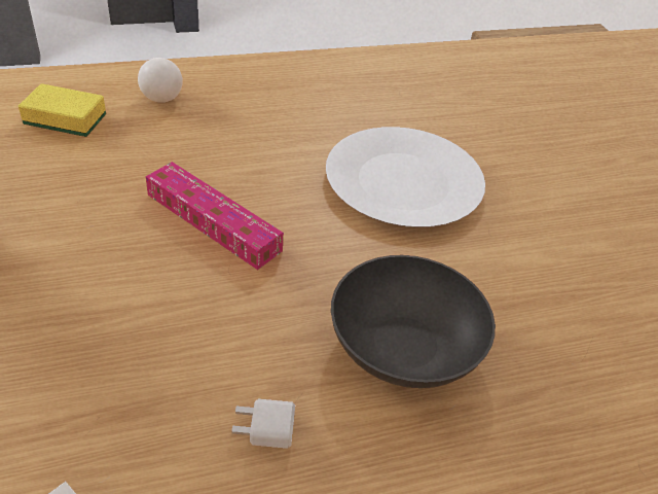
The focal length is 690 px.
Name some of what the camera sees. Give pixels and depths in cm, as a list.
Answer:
- sponge (63, 109): 98.4 cm
- bowl (412, 320): 79.0 cm
- ball (159, 79): 102.7 cm
- plug (268, 423): 65.6 cm

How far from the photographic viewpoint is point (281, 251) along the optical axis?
855mm

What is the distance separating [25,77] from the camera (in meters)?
1.095

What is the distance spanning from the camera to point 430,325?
30.93 inches

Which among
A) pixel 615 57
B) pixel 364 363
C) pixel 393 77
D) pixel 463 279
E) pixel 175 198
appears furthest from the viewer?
pixel 615 57

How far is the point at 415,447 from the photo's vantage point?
2.223 ft

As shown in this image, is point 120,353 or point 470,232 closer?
point 120,353

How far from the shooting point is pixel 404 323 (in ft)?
2.577

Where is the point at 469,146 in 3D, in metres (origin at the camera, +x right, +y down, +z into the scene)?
(0.215, -0.154, 1.057)

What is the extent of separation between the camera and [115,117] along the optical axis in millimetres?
1036

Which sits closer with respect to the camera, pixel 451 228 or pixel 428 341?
pixel 428 341

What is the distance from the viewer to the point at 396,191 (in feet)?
3.138

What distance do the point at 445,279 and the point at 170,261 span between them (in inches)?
12.92

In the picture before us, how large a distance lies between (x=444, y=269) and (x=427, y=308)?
0.164 ft

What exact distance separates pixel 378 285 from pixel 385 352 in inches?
3.29

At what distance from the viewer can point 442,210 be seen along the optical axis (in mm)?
926

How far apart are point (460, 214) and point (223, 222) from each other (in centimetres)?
31.1

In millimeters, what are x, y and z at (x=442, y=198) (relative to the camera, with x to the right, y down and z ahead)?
(157, -68, 955)
